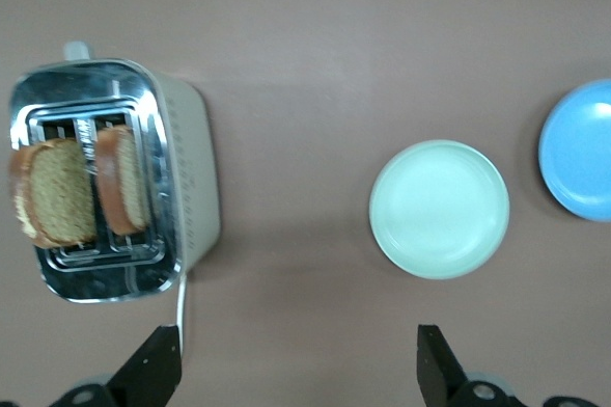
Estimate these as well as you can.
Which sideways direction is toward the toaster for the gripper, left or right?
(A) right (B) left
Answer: (B) left
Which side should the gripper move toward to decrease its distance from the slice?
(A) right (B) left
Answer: (B) left
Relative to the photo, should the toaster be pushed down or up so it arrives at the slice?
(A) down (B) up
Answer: (A) down
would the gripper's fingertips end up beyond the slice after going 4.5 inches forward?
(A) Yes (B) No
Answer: (B) No
